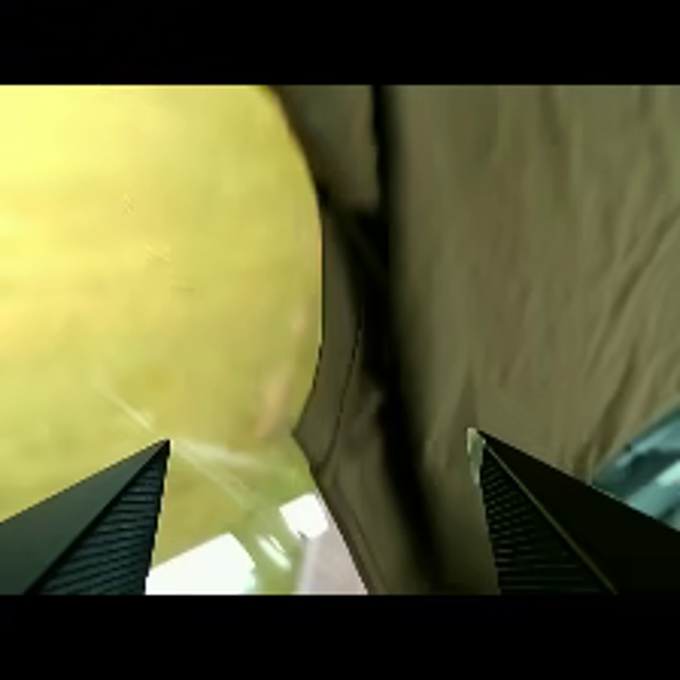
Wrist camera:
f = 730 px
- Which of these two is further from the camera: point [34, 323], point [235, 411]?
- Point [235, 411]
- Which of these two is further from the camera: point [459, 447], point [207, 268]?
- Point [459, 447]
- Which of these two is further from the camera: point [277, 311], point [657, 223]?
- Point [657, 223]
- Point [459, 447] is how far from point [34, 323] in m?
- 0.245 m
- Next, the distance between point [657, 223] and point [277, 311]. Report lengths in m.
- 0.292 m
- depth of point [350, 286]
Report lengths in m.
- 0.346 m
